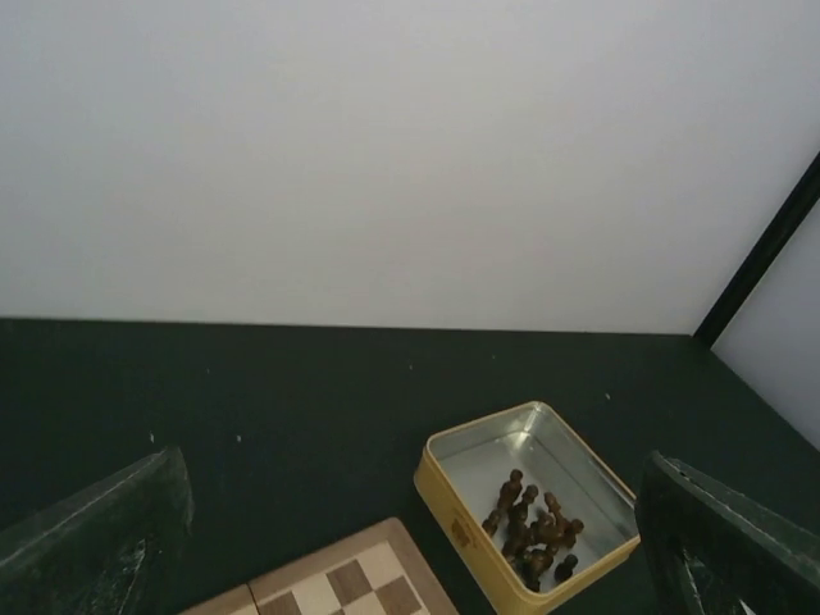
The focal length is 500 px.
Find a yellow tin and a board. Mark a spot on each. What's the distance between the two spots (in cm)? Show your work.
Yellow tin: at (468, 460), depth ≈ 57.5 cm
Board: at (374, 573), depth ≈ 42.5 cm
Offset across the image ≈ 10.9 cm
Depth offset = 57.5 - 42.5 = 15.0 cm
Straight-line distance = sqrt(offset across the image^2 + depth offset^2) = sqrt(10.9^2 + 15.0^2) = 18.5 cm
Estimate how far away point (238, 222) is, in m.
0.631
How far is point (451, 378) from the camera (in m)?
0.695
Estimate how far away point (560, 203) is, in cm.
73.5
